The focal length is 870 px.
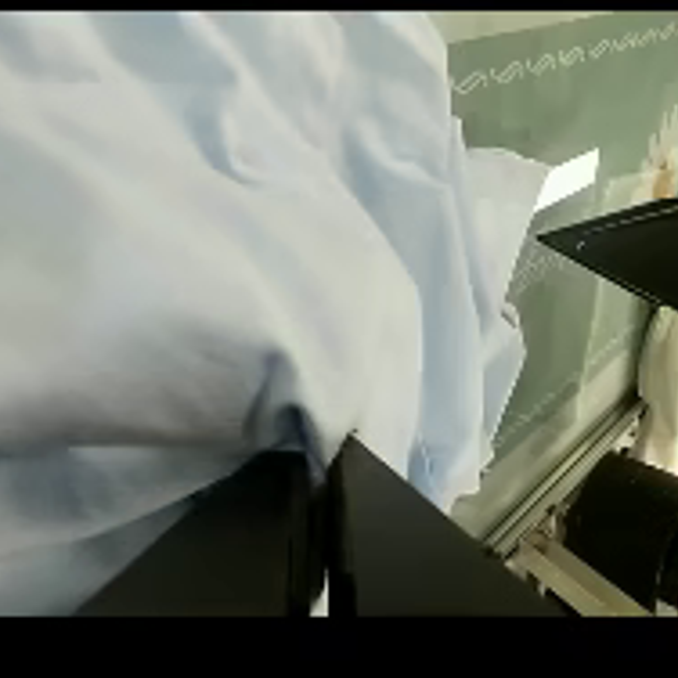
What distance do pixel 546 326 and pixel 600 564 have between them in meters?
0.178

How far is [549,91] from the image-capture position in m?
0.454

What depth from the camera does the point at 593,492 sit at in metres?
0.652

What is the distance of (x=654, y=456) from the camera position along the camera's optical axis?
783mm

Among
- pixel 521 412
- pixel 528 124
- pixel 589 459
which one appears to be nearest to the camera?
pixel 528 124

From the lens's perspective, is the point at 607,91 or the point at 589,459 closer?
the point at 607,91

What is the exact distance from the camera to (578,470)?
2.180 ft

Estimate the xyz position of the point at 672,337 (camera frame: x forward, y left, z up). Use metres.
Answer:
(0.726, -0.278, 0.002)

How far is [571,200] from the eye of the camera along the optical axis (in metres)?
0.520

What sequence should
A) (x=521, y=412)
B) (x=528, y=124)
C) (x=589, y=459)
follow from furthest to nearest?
(x=589, y=459) > (x=521, y=412) > (x=528, y=124)

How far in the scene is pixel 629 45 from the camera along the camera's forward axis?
0.520 m

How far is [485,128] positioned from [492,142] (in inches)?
0.49

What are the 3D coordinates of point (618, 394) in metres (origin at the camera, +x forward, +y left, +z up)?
(0.729, -0.234, -0.047)

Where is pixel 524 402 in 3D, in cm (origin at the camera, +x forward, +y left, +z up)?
(55.7, -11.9, -4.0)

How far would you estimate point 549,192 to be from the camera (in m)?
0.492

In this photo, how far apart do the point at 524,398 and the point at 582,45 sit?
0.216 meters

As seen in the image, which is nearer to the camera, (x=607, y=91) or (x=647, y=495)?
(x=607, y=91)

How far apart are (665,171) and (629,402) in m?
0.212

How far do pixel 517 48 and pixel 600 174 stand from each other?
0.521ft

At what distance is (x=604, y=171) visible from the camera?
1.795 feet

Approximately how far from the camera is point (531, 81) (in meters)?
0.434

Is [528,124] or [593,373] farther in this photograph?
[593,373]

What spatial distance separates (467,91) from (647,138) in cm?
26.0
